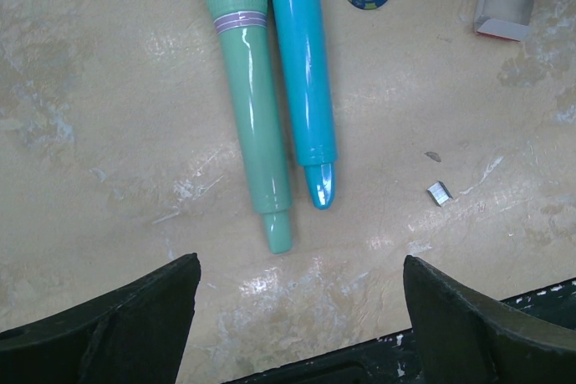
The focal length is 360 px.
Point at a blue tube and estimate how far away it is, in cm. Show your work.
Location: (305, 84)
Endpoints: (289, 106), (331, 99)
Apparent size = √((331 - 289)² + (106 - 99)²) = 43 px
Actual size ≈ 3.1 cm
Distance = focal length × actual size / apparent size = 360 × 3.1 / 43 = 26.0 cm
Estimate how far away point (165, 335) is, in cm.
11.3
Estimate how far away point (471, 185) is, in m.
0.298
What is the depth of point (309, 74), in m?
0.252
